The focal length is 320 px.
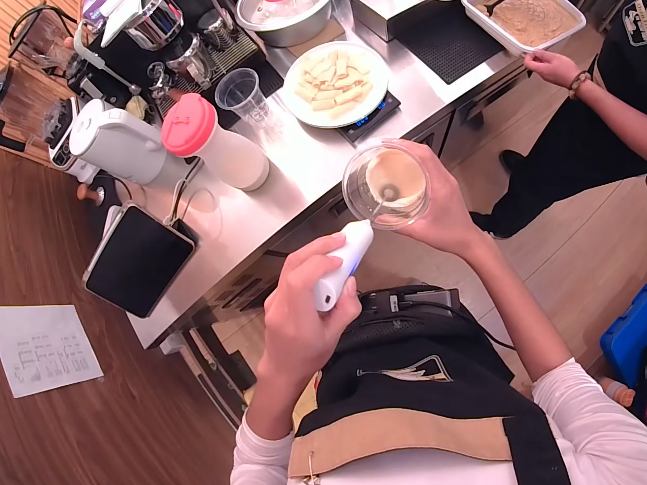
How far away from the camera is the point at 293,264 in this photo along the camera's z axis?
236 millimetres

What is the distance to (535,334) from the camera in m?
0.302

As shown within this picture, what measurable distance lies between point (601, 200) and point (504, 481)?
1.553 meters

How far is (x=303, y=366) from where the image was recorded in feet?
0.867

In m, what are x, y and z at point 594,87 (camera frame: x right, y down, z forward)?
(0.482, -0.288, 0.377)

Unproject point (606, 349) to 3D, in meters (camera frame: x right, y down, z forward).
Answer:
(1.118, 0.456, 0.867)

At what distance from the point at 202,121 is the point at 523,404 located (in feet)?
1.631

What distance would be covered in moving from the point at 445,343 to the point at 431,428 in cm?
19.1

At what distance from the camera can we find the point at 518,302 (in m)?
0.315

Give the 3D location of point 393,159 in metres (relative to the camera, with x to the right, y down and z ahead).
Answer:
(0.085, -0.104, 0.383)

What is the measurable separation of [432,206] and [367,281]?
3.428ft

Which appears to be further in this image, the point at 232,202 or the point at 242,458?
the point at 232,202

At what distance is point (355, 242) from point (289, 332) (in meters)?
0.096

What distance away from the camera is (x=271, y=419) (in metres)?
0.300

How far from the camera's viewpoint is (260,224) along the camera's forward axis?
2.278 feet

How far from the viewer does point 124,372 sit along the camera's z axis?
0.695 meters

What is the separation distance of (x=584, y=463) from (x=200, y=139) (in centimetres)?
55.0

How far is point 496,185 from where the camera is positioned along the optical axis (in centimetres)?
125.2

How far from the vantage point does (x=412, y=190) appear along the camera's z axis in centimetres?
39.3
